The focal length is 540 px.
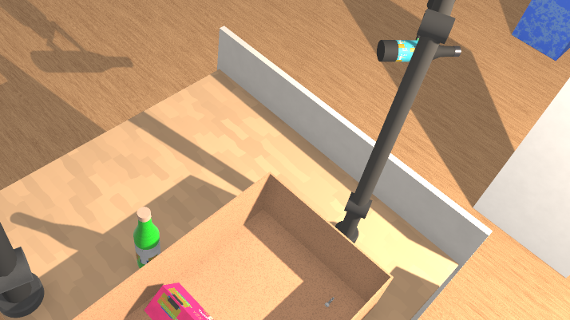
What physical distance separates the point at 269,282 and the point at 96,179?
56.9 cm

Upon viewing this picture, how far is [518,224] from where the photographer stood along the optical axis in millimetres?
2646

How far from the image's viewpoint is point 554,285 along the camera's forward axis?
2.584 metres

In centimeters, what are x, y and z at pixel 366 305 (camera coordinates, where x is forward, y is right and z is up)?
(120.2, 17.8, -32.0)

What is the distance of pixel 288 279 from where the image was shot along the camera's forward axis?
139.7 centimetres

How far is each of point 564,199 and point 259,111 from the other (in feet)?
4.850

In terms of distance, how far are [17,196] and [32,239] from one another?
14.7 centimetres

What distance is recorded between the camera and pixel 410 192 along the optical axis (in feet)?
4.892

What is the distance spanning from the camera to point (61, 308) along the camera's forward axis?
1267 mm

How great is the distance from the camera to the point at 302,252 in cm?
145.2

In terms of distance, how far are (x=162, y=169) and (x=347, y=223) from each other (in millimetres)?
555

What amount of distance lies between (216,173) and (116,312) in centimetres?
50.8

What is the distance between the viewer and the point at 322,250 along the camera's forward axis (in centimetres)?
140.9

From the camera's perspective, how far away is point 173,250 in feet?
4.066

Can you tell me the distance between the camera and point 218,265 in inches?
54.83

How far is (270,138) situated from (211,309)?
0.585 meters

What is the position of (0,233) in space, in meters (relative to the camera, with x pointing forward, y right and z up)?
(1.055, -0.565, -0.146)

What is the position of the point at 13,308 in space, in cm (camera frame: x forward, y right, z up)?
(121.6, -62.1, -33.9)
